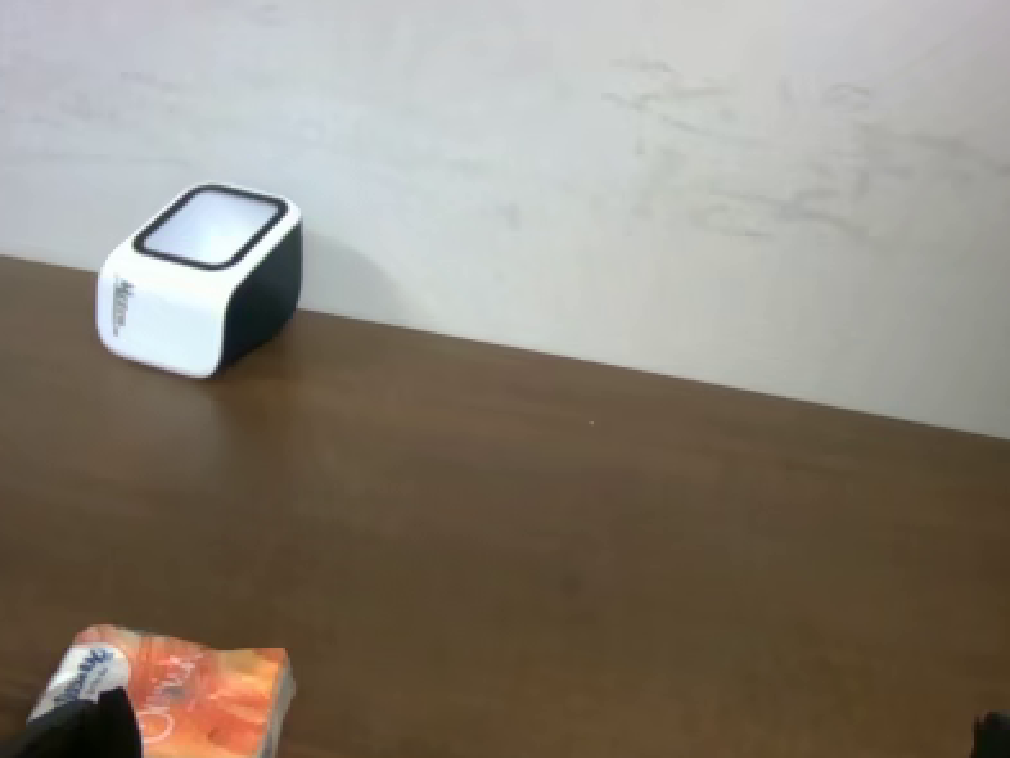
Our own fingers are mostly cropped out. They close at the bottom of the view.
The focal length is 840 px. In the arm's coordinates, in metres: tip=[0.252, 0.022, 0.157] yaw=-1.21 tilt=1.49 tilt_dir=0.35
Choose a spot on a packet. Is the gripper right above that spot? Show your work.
Packet: pixel (212, 695)
Going straight down, the gripper lands: below the picture
Error right in the picture ≈ -0.089 m
Error up in the picture ≈ 0.134 m
Picture right, in the arm's axes = (cos(yaw), sin(yaw)) = (cos(-1.21), sin(-1.21)) = (0.353, -0.936)
Picture up, in the arm's axes = (-sin(yaw), cos(yaw)) = (0.936, 0.353)
Move = error right * picture right + error up * picture up = -0.089 * (0.353, -0.936) + 0.134 * (0.936, 0.353) = (0.094, 0.131) m
Goal = tip + move = (0.252, 0.022) + (0.094, 0.131) = (0.346, 0.153) m
Length of the move = sqrt(0.094^2 + 0.131^2) = 0.161 m
Lined up (within 0.02 m)? 0.161 >= 0.02, so no
